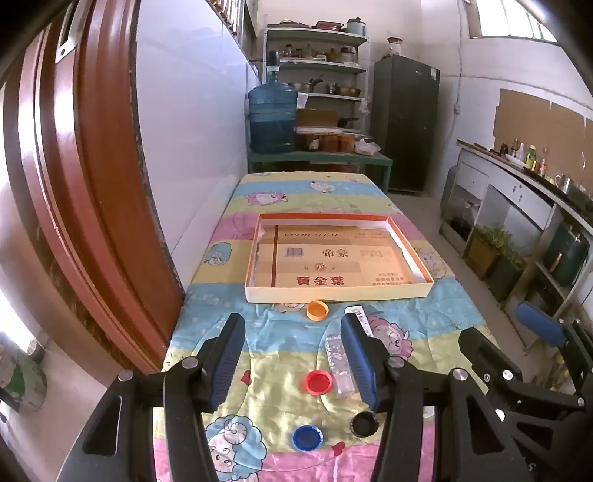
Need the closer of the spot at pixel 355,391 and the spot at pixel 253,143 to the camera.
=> The spot at pixel 355,391
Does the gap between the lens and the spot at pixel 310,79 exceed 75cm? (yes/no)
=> Yes
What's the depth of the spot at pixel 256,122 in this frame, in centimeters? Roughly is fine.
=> 103cm
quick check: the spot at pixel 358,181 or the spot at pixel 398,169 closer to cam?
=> The spot at pixel 358,181
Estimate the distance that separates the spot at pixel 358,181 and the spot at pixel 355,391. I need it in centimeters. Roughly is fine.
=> 74cm
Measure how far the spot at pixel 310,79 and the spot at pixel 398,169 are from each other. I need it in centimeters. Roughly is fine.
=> 133cm
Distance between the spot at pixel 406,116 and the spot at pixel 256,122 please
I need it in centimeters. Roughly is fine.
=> 157cm
